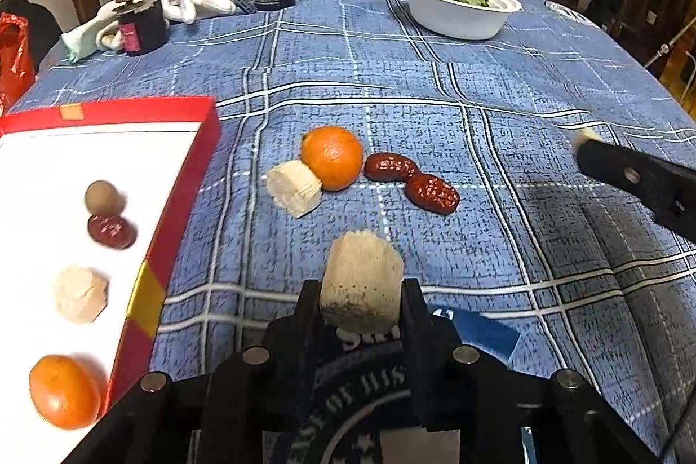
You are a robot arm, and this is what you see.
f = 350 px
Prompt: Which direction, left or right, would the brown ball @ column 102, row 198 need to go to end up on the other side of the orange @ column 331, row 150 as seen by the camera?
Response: right

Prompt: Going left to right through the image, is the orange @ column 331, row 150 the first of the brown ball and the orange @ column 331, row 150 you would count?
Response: no

